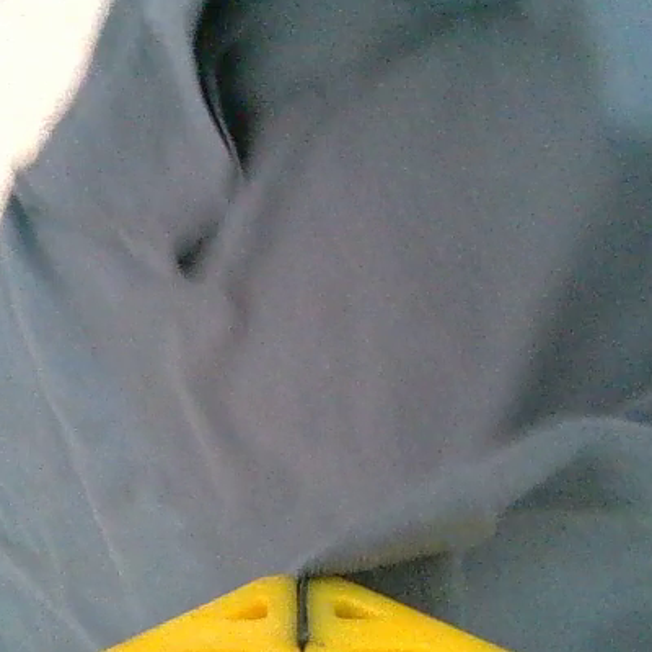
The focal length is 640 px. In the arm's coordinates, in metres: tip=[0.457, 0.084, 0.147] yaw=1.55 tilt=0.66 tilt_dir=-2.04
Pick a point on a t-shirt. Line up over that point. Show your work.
T-shirt: at (409, 286)
Where the gripper would land: (542, 413)
Error right in the picture ≈ -0.045 m
Error up in the picture ≈ 0.038 m
Picture right, in the arm's axes = (cos(yaw), sin(yaw)) = (cos(1.55), sin(1.55)) = (0.021, 1.000)
Picture up, in the arm's axes = (-sin(yaw), cos(yaw)) = (-1.000, 0.021)
Move = error right × picture right + error up × picture up = -0.045 × (0.021, 1.000) + 0.038 × (-1.000, 0.021) = (-0.039, -0.044) m
Goal = tip + move = (0.457, 0.084) + (-0.039, -0.044) = (0.418, 0.040) m
Length of the move = √((-0.039)² + (-0.044)²) = 0.059 m
Lined up to begin with (within 0.02 m)? 0.059 ≥ 0.02, so no
